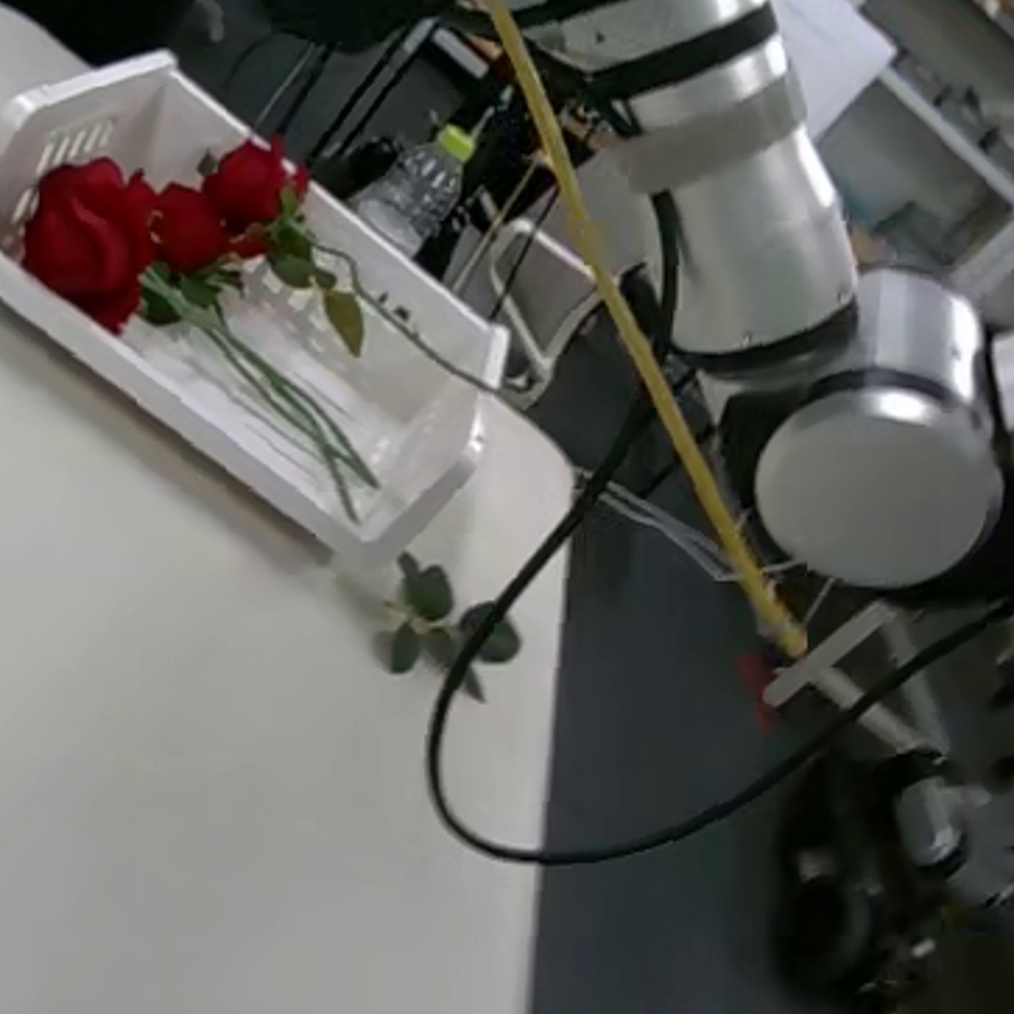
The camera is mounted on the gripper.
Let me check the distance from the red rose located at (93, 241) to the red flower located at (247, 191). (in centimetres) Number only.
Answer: 16.2
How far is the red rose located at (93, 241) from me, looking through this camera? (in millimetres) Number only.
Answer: 691
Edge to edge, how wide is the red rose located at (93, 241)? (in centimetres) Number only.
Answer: 7.7
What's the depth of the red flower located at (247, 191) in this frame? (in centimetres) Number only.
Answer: 82.4
